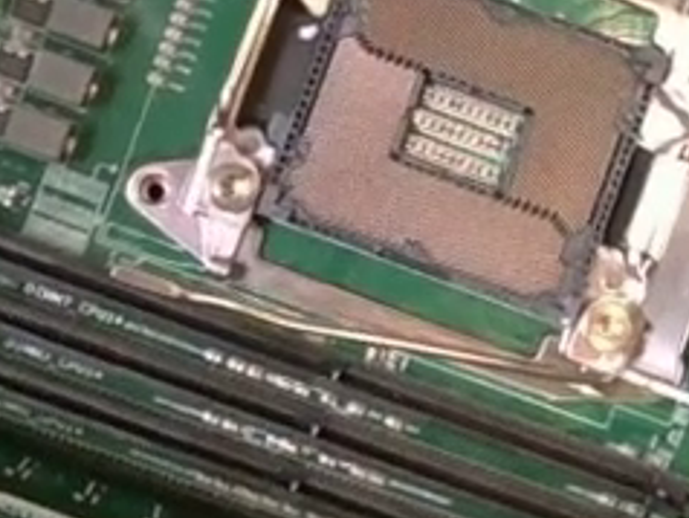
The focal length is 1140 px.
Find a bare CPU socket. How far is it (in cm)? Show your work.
Pixel: (470, 117)
Edges: (310, 79), (617, 183)
Span in pixels = √((617 - 310)² + (183 - 79)²) = 324 px
Real span ≈ 5.7 cm
Distance = focal length × real span / span in pixels = 1140 × 5.7 / 324 = 20.1 cm
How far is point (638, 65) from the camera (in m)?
0.20
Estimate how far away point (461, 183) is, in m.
0.20
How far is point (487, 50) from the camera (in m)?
0.20
